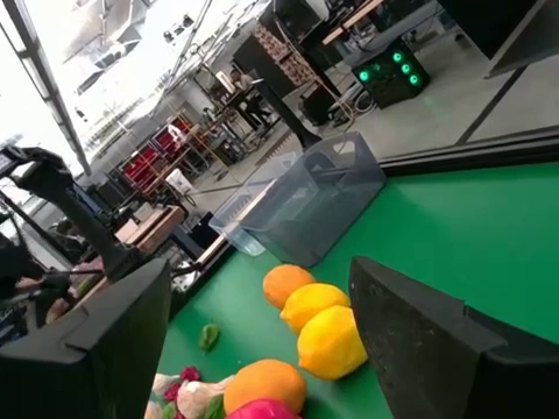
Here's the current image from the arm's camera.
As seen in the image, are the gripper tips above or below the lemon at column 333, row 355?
above
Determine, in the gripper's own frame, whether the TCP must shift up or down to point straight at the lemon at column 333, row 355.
down
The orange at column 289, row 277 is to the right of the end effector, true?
yes
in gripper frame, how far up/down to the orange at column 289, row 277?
6.9in down
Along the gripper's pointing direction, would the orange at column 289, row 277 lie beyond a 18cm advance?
yes
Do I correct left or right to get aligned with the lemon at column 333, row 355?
right
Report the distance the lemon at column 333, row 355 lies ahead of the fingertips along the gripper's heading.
5.9in
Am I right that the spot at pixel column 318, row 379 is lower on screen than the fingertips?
yes
